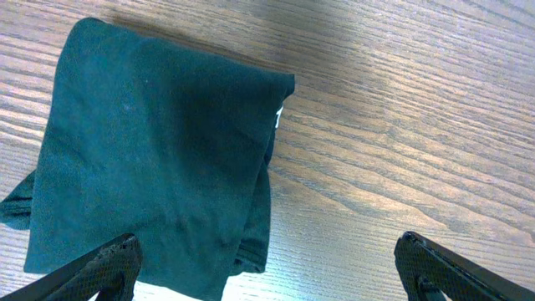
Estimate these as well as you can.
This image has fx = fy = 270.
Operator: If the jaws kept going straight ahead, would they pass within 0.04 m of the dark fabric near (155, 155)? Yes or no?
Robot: no
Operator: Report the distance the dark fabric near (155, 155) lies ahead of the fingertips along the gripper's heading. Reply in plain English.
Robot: Estimated 0.088 m.
